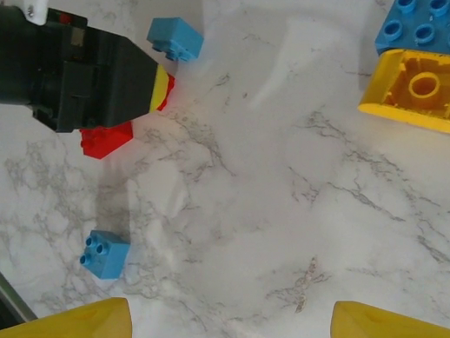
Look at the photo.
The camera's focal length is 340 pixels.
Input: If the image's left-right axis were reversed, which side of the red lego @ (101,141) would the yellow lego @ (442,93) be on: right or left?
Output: Left.
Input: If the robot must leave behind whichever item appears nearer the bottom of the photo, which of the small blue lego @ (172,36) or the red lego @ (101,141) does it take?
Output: The small blue lego.
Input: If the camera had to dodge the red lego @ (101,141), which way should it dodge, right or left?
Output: Right.
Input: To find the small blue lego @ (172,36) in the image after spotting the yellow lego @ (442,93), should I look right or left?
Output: Left.
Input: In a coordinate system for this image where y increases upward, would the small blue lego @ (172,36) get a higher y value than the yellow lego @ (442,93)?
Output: Yes.
